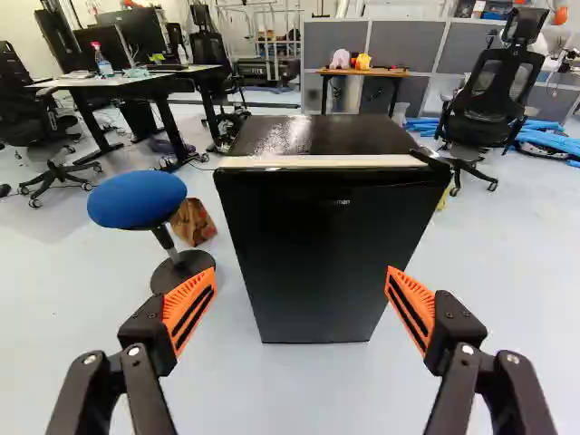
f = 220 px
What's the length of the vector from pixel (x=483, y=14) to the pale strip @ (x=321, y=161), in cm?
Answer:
823.0 centimeters
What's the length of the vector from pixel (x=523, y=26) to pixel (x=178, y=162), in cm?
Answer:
267.3 centimeters
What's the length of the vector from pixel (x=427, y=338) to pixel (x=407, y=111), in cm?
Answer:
355.0 centimeters
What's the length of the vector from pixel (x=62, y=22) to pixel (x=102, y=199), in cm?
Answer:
363.8 centimeters
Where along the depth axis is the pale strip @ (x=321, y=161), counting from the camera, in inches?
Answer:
17.3 inches
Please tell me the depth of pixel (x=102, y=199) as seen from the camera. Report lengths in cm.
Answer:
66.2 centimeters
